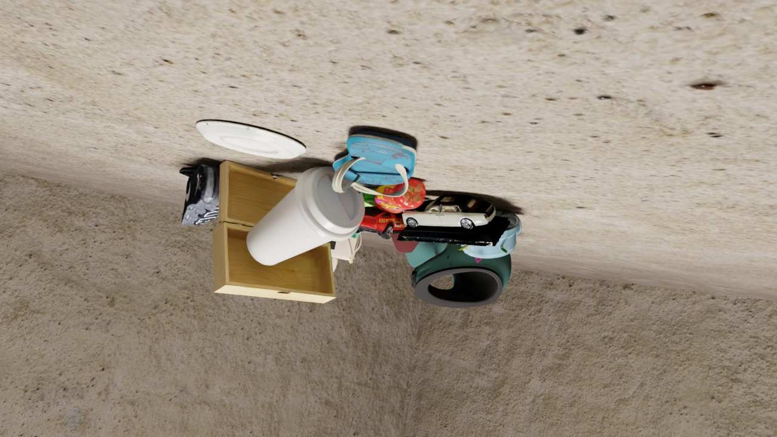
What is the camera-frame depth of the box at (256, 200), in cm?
110.1
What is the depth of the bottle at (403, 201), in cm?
95.7
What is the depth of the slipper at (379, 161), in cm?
77.3
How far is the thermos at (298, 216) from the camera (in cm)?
97.3
